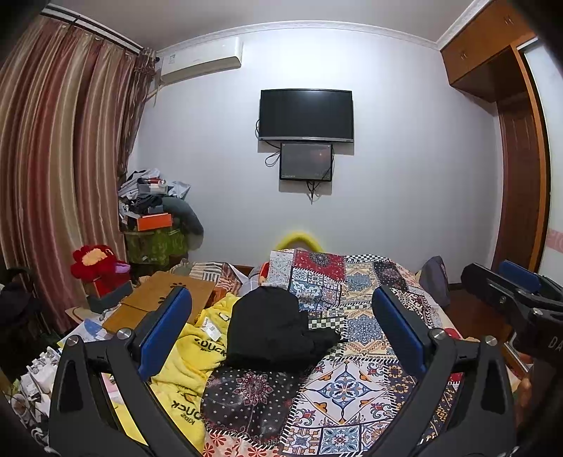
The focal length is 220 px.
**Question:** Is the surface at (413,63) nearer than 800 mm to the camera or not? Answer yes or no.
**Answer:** No.

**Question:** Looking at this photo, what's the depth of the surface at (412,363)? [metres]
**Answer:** 0.069 m.

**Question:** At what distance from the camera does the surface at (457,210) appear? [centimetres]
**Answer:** 146.8 cm.

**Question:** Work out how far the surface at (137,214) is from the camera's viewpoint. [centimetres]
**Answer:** 136.5 cm.

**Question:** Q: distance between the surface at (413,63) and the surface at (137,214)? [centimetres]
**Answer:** 266.5 cm.

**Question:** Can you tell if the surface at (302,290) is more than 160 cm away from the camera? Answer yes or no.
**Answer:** No.

